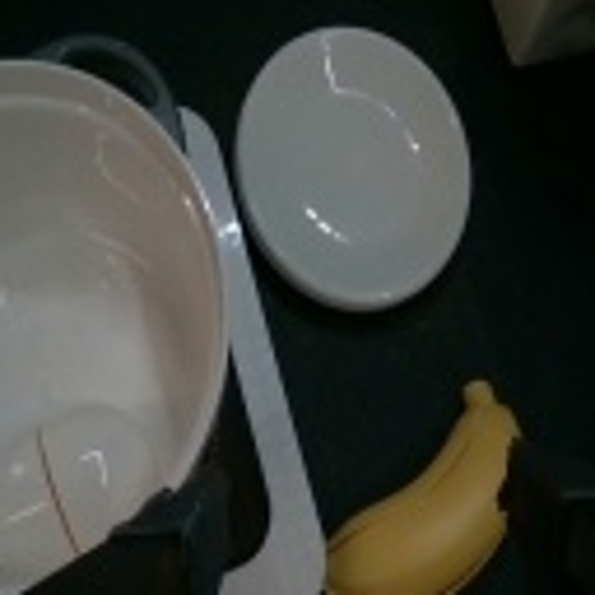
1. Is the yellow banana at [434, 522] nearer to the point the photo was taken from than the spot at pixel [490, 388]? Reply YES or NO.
YES
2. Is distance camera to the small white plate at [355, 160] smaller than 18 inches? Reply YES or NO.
YES
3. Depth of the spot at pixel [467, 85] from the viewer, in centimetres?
35.0 centimetres
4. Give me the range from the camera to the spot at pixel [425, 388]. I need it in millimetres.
295 millimetres
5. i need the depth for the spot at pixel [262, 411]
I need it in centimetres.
25.6 centimetres
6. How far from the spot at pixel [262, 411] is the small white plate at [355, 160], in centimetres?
10.4 centimetres
